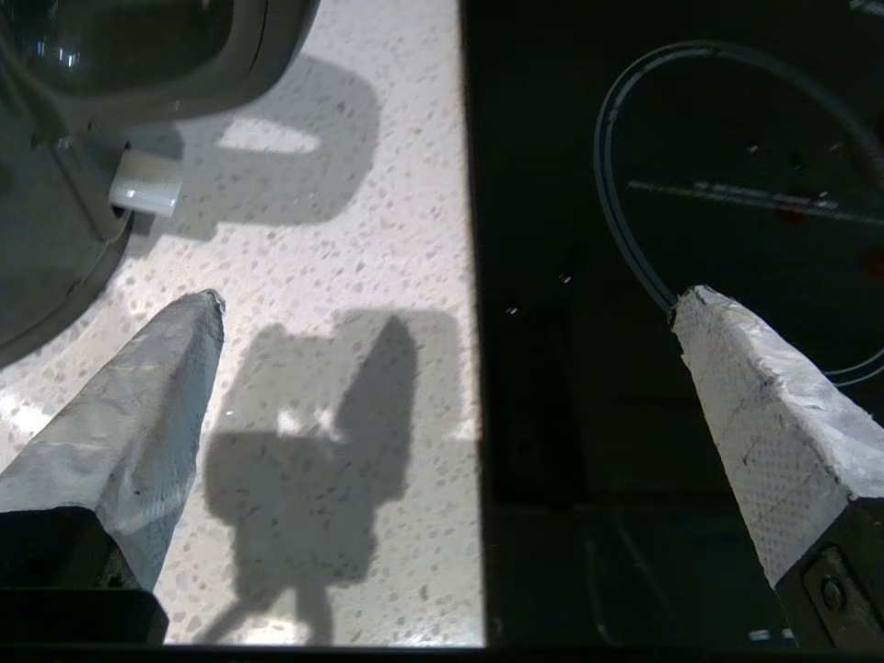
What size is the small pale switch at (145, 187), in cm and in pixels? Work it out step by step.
True size ≈ 1.7 cm
Opposite edges: (139, 212), (154, 155)
Size in pixels = √((154 − 139)² + (212 − 155)²) = 59 px
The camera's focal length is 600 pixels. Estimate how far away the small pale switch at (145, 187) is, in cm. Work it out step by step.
Depth = focal length × true size ÷ size in pixels = 600 × 1.7 ÷ 59 = 17.3 cm
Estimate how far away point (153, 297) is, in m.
0.21
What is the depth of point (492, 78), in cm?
27.8
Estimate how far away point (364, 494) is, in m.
0.21
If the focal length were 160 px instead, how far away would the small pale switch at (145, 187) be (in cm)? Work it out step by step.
Depth = focal length × true size ÷ size in pixels = 160 × 1.7 ÷ 59 = 4.6 cm
